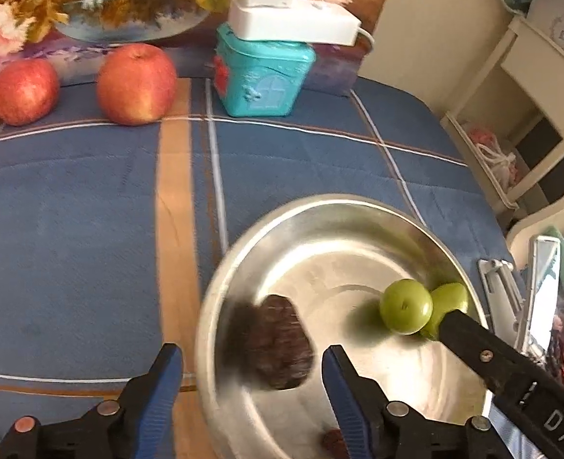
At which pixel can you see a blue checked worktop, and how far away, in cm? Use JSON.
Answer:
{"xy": [49, 243], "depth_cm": 16.2}

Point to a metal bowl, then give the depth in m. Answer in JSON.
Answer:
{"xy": [342, 238], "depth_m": 0.229}

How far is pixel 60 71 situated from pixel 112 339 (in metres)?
0.30

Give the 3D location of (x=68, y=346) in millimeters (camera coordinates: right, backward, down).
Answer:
(-128, -136, 67)

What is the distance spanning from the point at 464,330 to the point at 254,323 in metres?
0.11

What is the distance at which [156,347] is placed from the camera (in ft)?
0.51

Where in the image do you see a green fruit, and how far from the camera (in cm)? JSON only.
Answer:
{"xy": [405, 306], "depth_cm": 18.7}

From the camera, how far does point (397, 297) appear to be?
0.19 metres

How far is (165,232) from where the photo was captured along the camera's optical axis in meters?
0.19

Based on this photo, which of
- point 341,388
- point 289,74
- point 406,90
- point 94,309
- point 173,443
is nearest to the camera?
point 341,388

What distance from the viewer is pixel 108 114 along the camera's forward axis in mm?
221

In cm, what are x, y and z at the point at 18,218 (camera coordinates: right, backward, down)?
(-19.5, -16.1, -1.7)

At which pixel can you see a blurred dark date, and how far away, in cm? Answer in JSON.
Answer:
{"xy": [284, 341], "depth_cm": 15.4}

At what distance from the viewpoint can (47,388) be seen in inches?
4.64

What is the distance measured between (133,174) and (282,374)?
0.18 meters

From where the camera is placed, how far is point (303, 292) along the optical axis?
0.669 feet

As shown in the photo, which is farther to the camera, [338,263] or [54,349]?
[338,263]

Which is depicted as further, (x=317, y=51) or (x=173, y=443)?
(x=317, y=51)

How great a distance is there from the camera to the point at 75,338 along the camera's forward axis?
0.14 meters

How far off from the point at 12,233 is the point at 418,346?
0.33m

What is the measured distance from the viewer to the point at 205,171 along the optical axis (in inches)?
8.90
